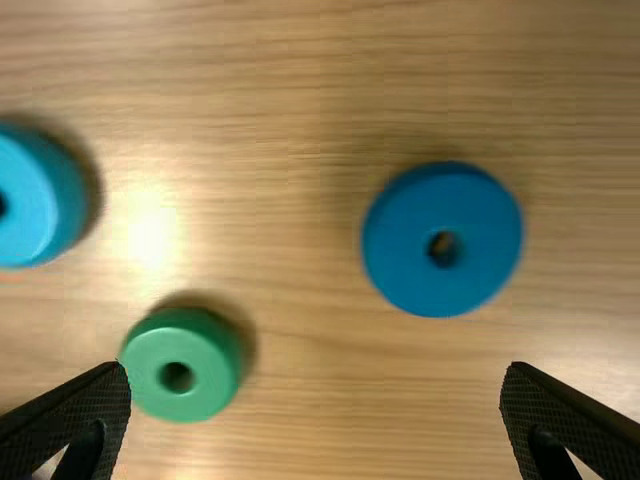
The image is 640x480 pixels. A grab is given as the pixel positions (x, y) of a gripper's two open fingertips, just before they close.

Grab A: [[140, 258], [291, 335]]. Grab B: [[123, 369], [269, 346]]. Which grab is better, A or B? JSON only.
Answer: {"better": "B", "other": "slips"}

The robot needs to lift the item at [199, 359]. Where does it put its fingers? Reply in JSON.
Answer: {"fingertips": [[114, 319], [260, 386]]}

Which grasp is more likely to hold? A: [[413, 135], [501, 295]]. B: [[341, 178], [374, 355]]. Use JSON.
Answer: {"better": "A", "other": "slips"}

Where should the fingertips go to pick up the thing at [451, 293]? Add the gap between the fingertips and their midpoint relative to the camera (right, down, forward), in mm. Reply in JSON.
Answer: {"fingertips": [[360, 298], [515, 166]], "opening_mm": 88, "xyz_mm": [53, -3, 171]}

